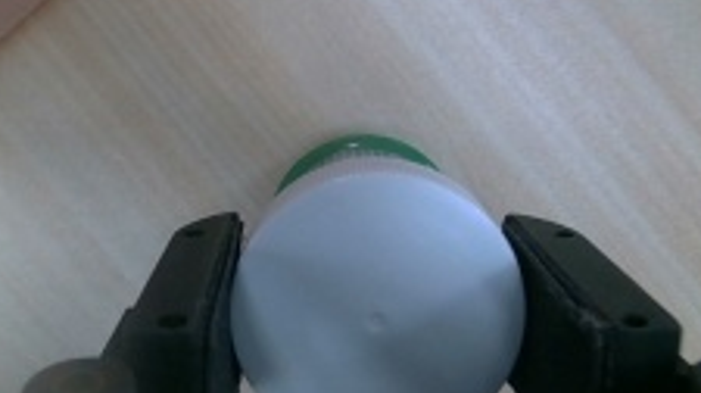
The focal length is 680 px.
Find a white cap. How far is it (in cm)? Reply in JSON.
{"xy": [378, 282], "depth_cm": 8.5}
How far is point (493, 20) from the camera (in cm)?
14.1
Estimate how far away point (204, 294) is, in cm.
8.0
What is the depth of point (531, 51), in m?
0.142
